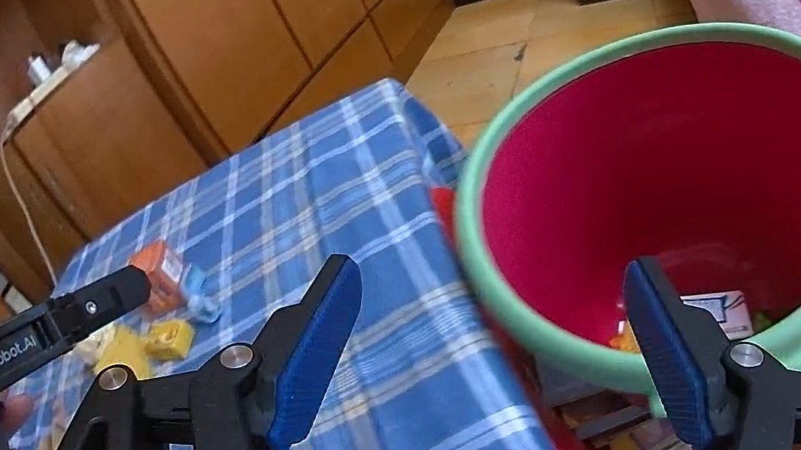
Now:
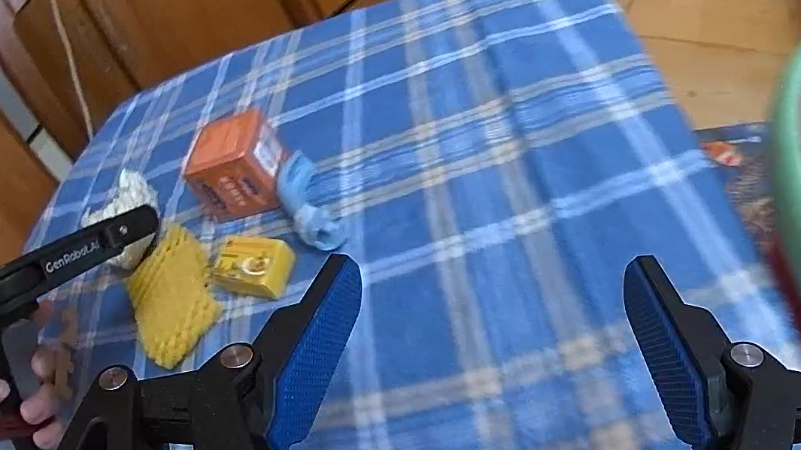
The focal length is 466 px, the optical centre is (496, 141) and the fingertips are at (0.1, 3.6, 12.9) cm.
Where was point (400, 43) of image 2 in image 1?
[259, 177]
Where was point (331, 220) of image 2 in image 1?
[211, 303]
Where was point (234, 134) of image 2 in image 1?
[148, 257]
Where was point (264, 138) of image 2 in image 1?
[168, 257]
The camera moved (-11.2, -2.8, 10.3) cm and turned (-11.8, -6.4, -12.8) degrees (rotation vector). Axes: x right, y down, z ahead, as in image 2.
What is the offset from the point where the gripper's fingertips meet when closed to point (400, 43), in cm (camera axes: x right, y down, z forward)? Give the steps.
In image 1: (259, 177)
Lens distortion: too large to triangulate
Depth ≈ 34.5 cm
Right of the camera ≈ -7.3 cm
Down from the camera ≈ -7.5 cm
From the fingertips = (right, down, depth) − fingertips = (-7.3, -7.5, 34.5) − (0.1, 3.6, 12.9) = (-7.4, -11.1, 21.6) cm
Between the fingers? no
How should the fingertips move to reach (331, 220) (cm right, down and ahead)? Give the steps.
In image 1: (211, 303)
Lens distortion: too large to triangulate
Depth ≈ 22.3 cm
Right of the camera ≈ -8.4 cm
Down from the camera ≈ 4.0 cm
From the fingertips = (right, down, depth) − fingertips = (-8.4, 4.0, 22.3) − (0.1, 3.6, 12.9) = (-8.5, 0.4, 9.4) cm
Between the fingers? no
